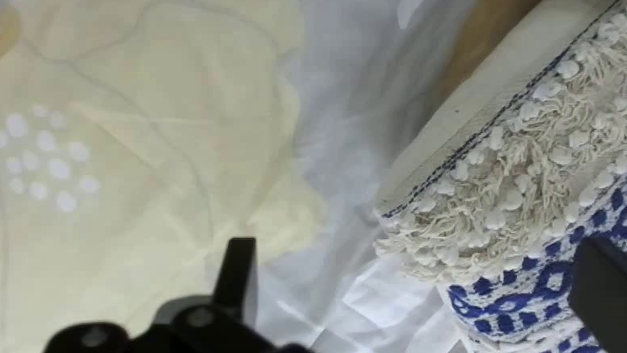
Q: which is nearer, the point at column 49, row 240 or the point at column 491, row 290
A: The point at column 49, row 240.
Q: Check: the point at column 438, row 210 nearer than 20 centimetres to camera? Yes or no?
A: No.
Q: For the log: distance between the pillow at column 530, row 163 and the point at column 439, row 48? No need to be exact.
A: About 13 centimetres.
